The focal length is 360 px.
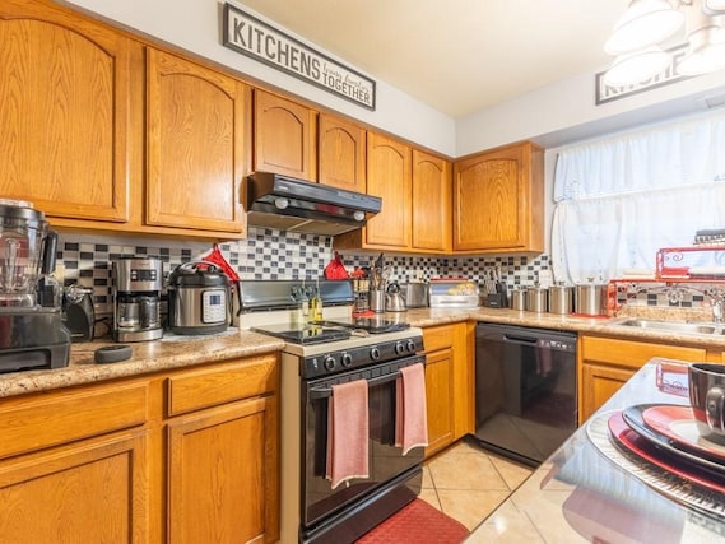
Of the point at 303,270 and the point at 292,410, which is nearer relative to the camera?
the point at 292,410

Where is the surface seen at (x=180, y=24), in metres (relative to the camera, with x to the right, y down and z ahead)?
(-0.77, -1.04, 1.52)

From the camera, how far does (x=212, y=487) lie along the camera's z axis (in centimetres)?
130

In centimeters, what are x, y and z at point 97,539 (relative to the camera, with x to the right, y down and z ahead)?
(-79, 80, 107)

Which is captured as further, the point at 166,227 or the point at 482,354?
the point at 482,354

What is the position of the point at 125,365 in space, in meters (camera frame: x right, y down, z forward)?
(-0.72, 0.28, 1.09)

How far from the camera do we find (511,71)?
7.54ft

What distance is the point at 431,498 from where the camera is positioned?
1869 millimetres

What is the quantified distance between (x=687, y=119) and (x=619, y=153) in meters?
0.35

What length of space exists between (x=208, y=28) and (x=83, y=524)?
6.24ft

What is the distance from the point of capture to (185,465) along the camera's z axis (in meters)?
1.24

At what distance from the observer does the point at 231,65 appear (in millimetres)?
1668

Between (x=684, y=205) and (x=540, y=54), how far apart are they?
1.24 metres

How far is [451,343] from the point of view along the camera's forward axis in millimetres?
2306

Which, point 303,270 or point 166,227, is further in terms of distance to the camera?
point 303,270

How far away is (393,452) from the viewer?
174cm

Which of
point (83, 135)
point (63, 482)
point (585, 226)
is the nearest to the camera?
point (63, 482)

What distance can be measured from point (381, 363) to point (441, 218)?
1.53 meters

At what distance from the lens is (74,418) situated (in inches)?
40.2

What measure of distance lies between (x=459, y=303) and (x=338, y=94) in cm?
167

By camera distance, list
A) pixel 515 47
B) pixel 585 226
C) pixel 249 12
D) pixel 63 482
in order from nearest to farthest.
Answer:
pixel 63 482 < pixel 249 12 < pixel 515 47 < pixel 585 226

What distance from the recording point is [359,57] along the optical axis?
2145 millimetres

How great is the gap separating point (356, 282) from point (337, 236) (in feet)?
1.15
